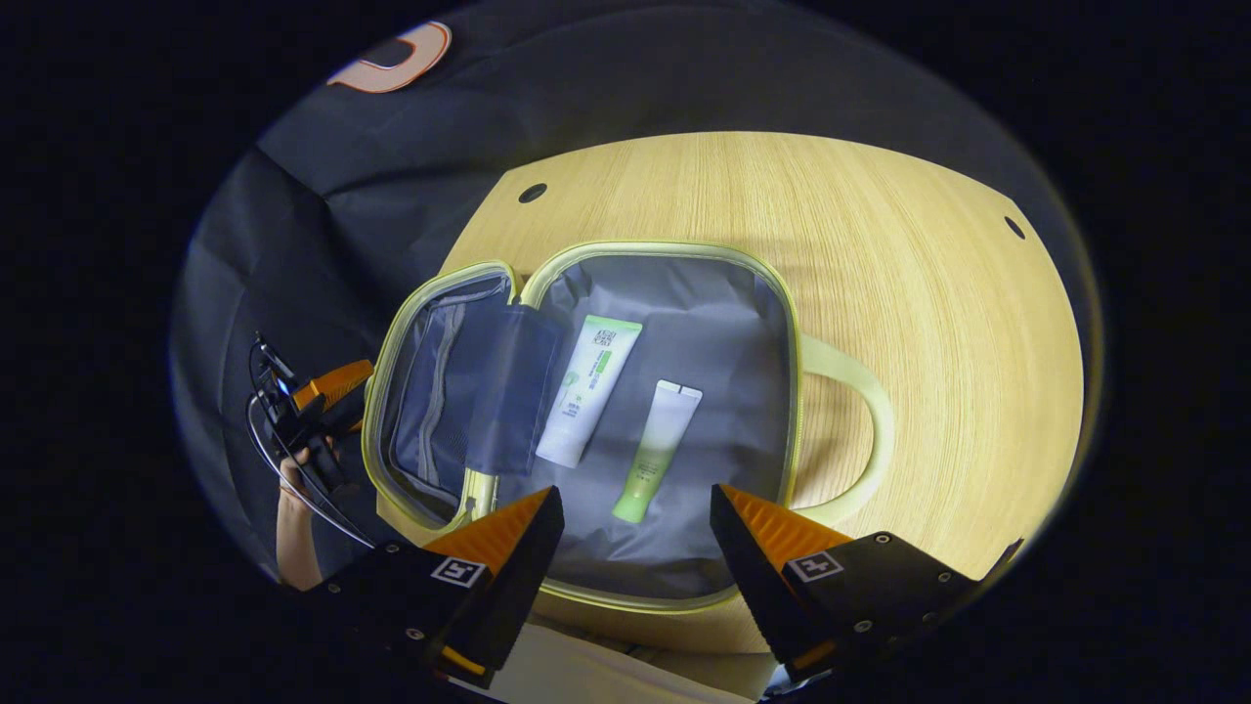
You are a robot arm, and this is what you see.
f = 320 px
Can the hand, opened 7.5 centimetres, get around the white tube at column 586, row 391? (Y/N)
Y

